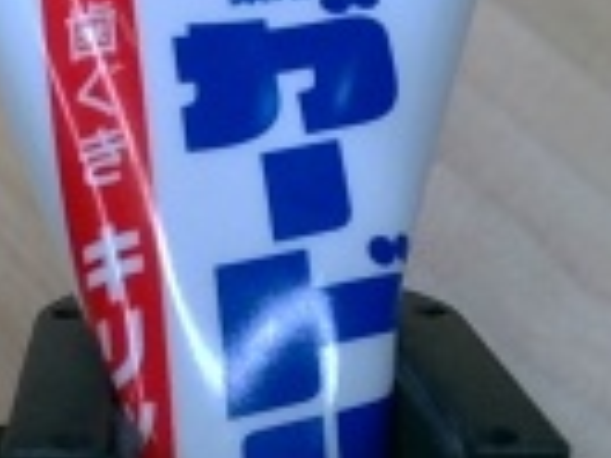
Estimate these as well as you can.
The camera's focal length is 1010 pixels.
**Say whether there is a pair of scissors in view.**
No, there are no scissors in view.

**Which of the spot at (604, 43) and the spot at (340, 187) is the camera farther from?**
The spot at (604, 43) is the farther one.

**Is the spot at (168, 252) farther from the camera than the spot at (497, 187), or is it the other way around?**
The spot at (497, 187), by depth.

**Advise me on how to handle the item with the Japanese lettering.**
Grip it gently but securely, since squeezing a soft tube too hard could force out its contents.

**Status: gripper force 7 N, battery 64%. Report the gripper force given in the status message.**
The gripper force is 7 N.

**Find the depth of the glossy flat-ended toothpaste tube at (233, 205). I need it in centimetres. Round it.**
Depth: 8 cm.

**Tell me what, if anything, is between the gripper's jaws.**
A white tube with blue and red Japanese printing is between the jaws.

